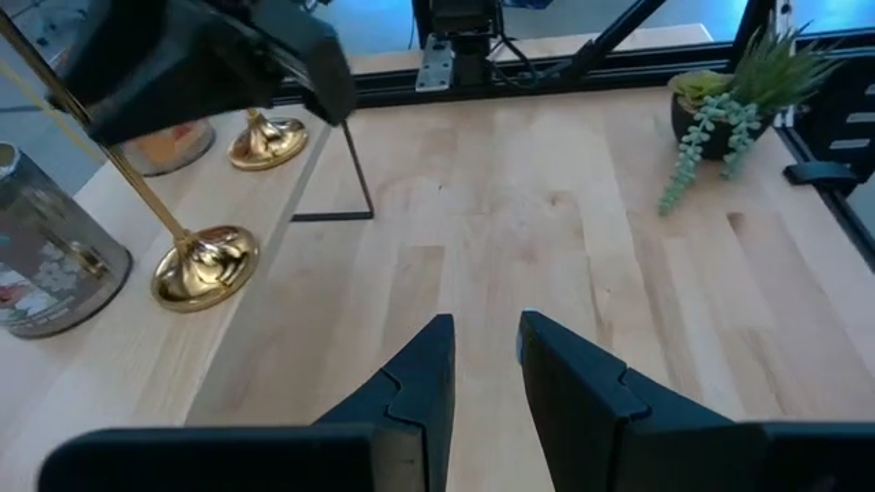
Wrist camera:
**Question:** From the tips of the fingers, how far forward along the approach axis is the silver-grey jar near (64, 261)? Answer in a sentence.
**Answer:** Along the gripper's pointing direction, the silver-grey jar near (64, 261) lies ahead of the fingertips by 13 cm.

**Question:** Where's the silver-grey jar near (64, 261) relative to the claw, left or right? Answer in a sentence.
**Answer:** Horizontally, the silver-grey jar near (64, 261) is offset from the gripper to the left.

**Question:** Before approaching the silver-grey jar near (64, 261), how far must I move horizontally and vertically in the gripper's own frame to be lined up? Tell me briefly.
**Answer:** Go 23 cm left and 4 cm down.

